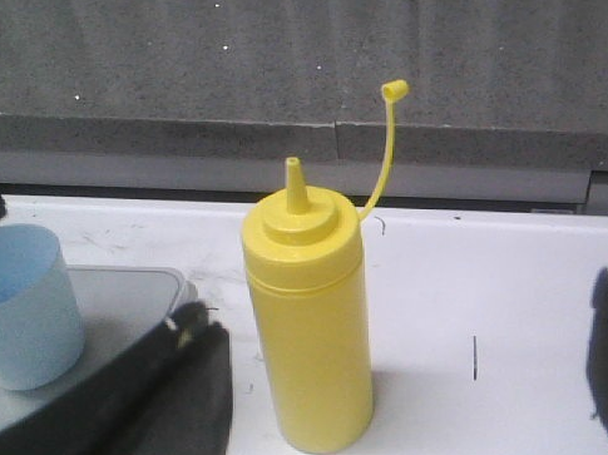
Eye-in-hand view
Drag the cup horizontally toward the nearest side edge of the frame. Which of its sides is at the front, left or right? Left.
If this image were projected onto a thin translucent screen, which side of the cup would the bottle at (x=302, y=238) seem to be on, right or left, to someone standing beside the projector? Right.
With the camera's rightward direction counted as positive, is the sideways correction the gripper needs to line up with the bottle at (x=302, y=238) negative or positive? Negative.
